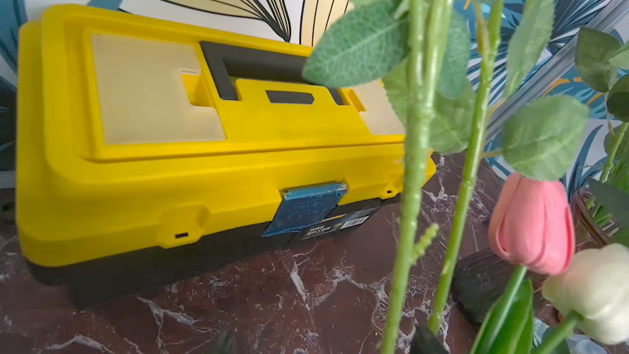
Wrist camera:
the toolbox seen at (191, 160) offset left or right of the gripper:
left by 0.081m
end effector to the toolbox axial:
0.109m
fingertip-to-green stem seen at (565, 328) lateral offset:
right by 0.112m
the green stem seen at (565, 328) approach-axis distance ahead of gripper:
0.035m
